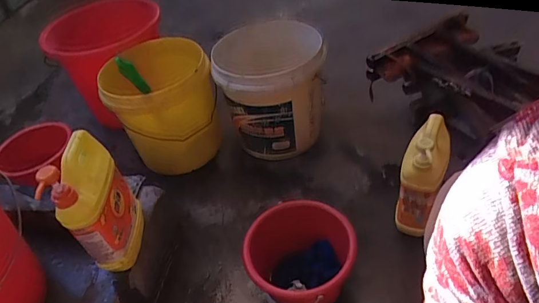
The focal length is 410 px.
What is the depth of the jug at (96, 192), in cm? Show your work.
Opposite edges: (42, 167), (133, 265)
Physical span ≈ 22.3 cm
Span in the image = √((133 − 42)² + (265 − 167)²) = 134 px
Distance = focal length × physical span ÷ span in the image = 410 × 22.3 ÷ 134 = 68.2 cm
